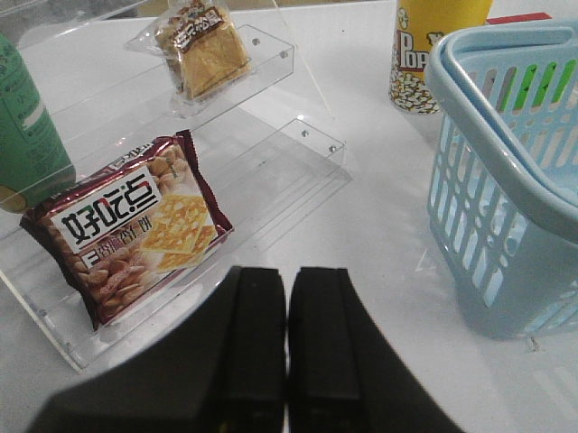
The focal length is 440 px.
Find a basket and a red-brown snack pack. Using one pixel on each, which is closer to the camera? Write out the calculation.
Basket: pixel (489, 211), depth ≈ 32.4 cm
Red-brown snack pack: pixel (141, 220), depth ≈ 36.7 cm
Depths: 32.4 < 36.7
Answer: basket
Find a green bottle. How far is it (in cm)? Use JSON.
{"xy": [37, 169], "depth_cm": 33.4}
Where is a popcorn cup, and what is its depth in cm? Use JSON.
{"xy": [422, 22], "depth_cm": 51.2}
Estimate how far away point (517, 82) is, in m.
0.405
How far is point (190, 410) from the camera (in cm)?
6.1
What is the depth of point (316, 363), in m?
0.078
